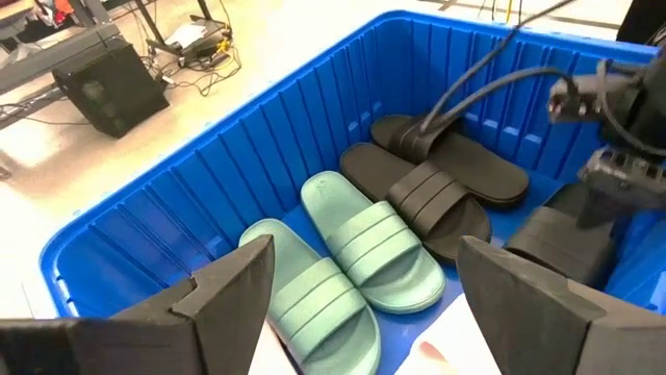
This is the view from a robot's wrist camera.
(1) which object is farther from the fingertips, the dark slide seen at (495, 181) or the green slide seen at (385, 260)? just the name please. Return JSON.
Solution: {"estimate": "dark slide"}
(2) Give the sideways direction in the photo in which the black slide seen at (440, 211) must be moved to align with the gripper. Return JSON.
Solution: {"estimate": "left"}
